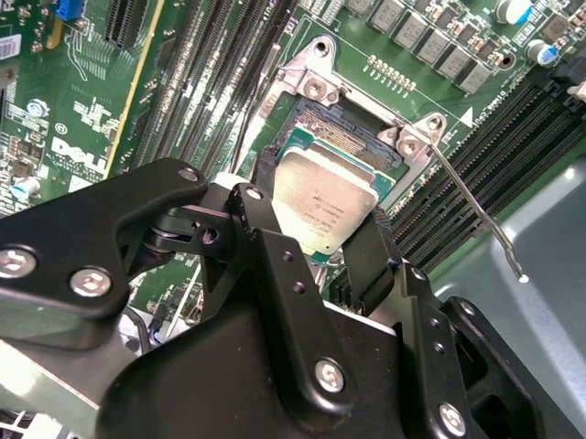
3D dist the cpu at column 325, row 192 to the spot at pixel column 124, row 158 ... 82 millimeters
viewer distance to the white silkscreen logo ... 169 millimeters
